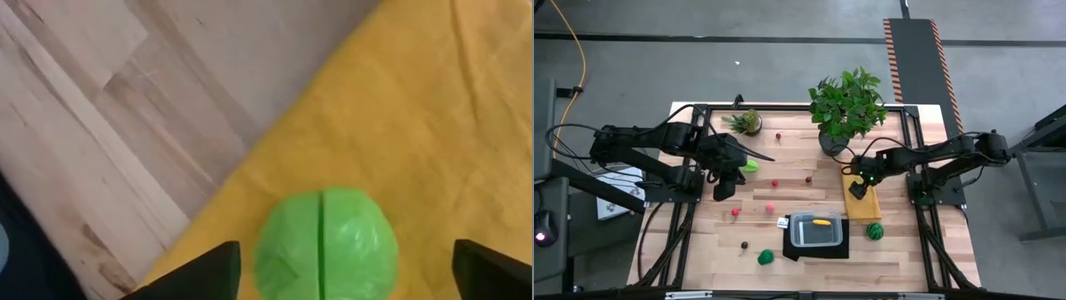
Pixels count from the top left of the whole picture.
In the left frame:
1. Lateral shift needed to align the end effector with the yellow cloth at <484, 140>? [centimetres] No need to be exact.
right 5cm
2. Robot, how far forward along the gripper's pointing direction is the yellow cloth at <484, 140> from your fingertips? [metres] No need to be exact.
0.03m
